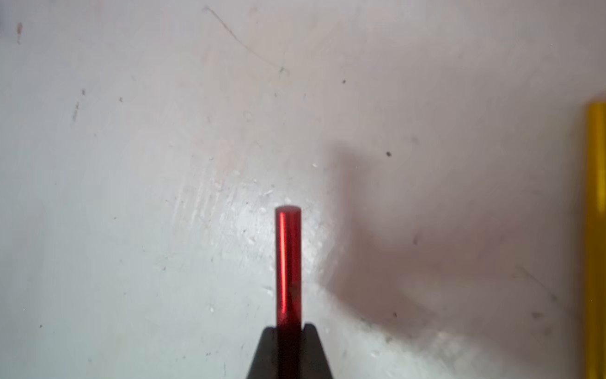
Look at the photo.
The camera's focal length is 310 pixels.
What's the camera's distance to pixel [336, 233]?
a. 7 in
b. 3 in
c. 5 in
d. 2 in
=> c.
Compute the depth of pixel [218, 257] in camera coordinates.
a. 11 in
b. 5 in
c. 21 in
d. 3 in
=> b.
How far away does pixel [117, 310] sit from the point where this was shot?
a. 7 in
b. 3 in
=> a.
